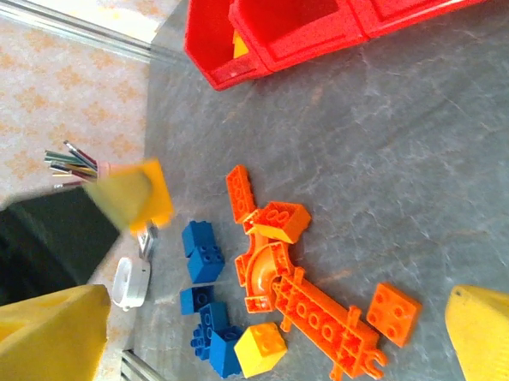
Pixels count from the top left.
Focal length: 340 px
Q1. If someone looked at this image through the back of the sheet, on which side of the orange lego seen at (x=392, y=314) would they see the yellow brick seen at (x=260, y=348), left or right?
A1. Right.

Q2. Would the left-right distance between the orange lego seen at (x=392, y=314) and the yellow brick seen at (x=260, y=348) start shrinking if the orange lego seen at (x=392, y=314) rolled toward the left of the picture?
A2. Yes.

